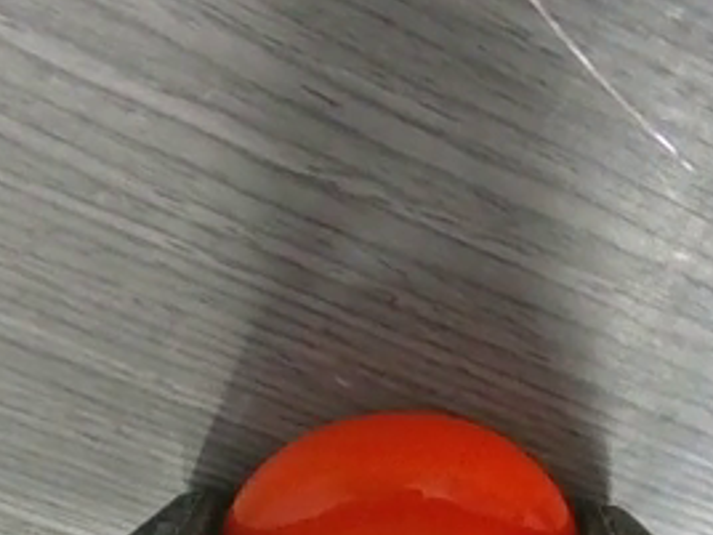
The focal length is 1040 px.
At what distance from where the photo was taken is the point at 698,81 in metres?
0.117

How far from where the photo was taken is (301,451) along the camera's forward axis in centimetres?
13.4

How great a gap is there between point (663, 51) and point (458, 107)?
0.023 m

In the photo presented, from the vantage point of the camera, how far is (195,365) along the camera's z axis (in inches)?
5.34

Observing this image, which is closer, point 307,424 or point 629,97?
point 629,97

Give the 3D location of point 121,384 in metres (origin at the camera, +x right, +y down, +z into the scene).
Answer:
(-0.031, 0.016, 0.137)

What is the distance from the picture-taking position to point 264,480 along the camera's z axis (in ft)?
0.437

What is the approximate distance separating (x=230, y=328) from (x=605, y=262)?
47mm

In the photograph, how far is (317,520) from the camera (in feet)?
0.415

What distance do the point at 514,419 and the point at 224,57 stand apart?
0.195 ft

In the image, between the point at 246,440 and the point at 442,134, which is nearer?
the point at 442,134

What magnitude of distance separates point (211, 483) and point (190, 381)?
0.055ft

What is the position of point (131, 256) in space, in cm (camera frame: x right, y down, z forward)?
(-2.7, -0.1, 12.9)

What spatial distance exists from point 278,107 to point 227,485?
0.180 ft

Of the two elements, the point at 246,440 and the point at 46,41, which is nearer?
the point at 46,41

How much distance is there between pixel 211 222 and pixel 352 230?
17 millimetres

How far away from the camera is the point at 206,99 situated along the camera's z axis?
0.120 m

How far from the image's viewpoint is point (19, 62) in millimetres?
118

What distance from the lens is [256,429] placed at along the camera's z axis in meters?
0.140

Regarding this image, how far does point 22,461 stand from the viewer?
0.471 feet

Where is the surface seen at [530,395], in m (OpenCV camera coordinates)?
(0.023, 0.017, 0.136)
